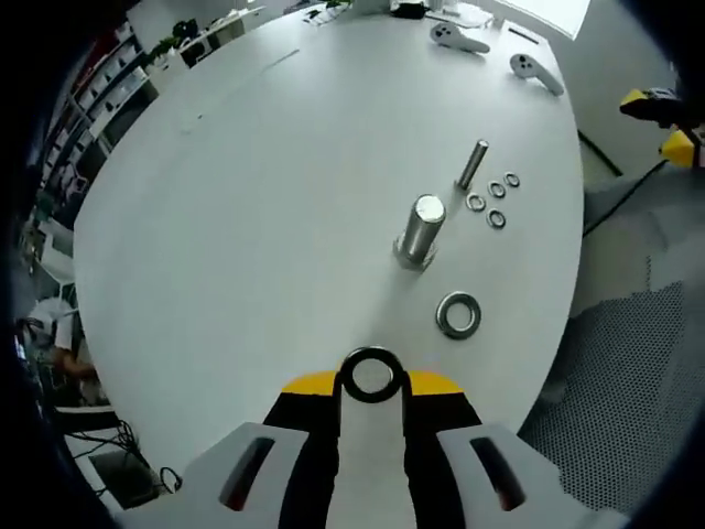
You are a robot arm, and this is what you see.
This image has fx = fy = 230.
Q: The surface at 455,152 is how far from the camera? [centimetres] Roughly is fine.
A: 21 centimetres.
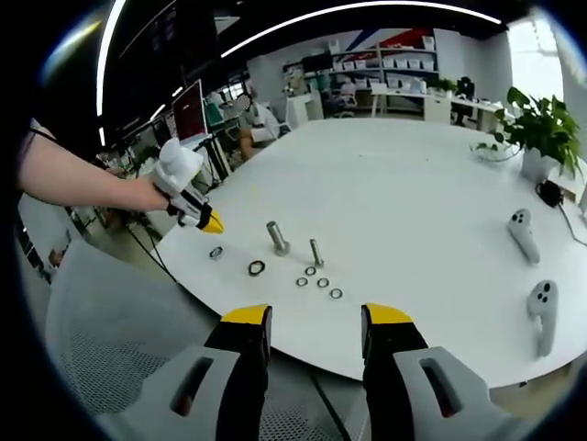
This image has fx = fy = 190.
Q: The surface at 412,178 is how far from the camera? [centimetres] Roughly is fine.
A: 45 centimetres.
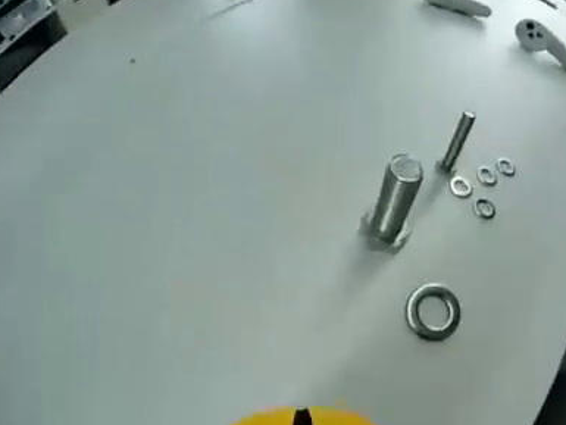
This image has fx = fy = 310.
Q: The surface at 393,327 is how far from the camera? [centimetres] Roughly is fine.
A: 17 centimetres.
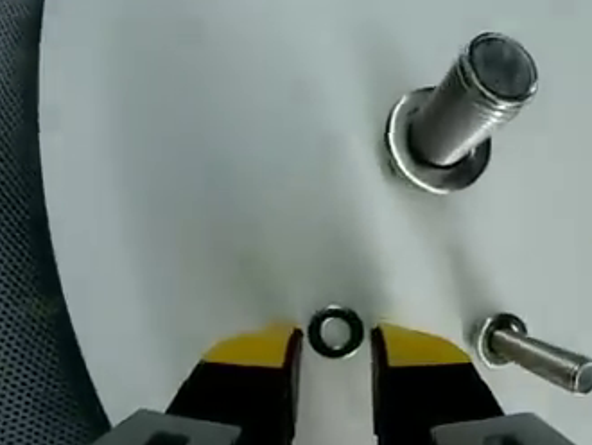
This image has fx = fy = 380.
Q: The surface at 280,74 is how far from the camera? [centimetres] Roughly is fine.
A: 14 centimetres.
